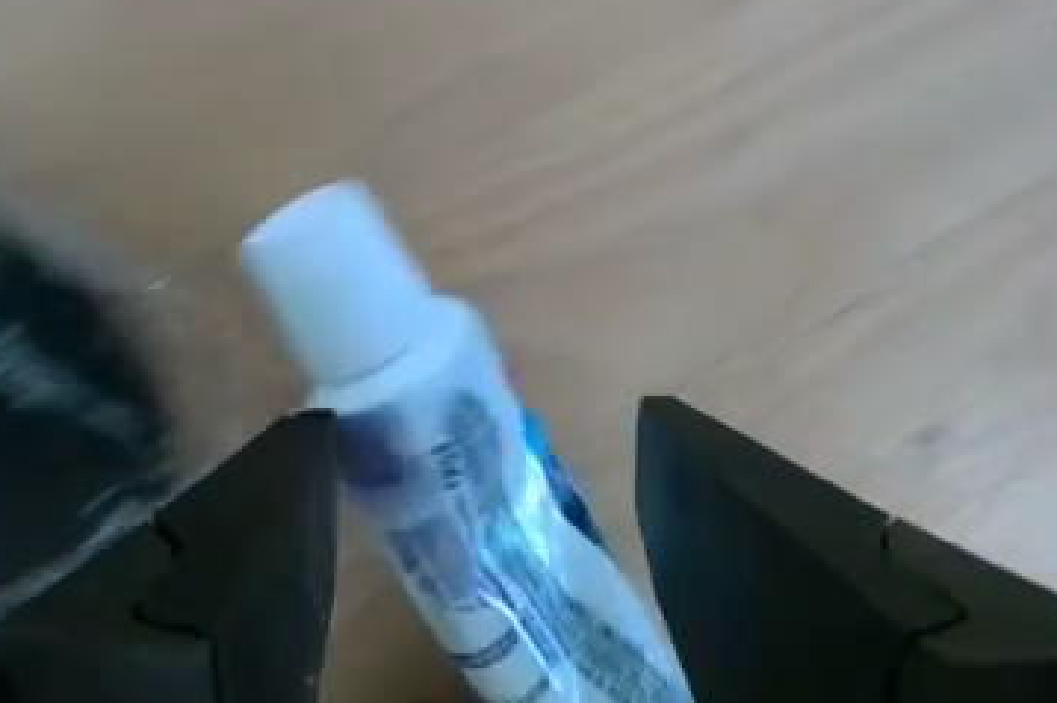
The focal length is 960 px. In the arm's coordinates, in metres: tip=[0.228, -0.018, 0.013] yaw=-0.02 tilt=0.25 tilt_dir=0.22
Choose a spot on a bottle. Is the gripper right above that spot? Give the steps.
Bottle: pixel (453, 474)
Going straight down, the gripper lands at: (469, 418)
Offset right in the image ≈ -0.003 m
Offset up in the image ≈ -0.007 m
Image right, in the arm's axes = (cos(yaw), sin(yaw)) = (cos(-0.02), sin(-0.02)) = (1.000, -0.020)
Image up, in the arm's axes = (-sin(yaw), cos(yaw)) = (0.020, 1.000)
Move = offset right × image right + offset up × image up = -0.003 × (1.000, -0.020) + (-0.007) × (0.020, 1.000) = (-0.003, -0.007) m
Goal = tip + move = (0.228, -0.018) + (-0.003, -0.007) = (0.225, -0.025) m
Length of the move = √((-0.003)² + (-0.007)²) = 0.008 m
Lined up (within 0.02 m)? 0.008 < 0.02, so yes
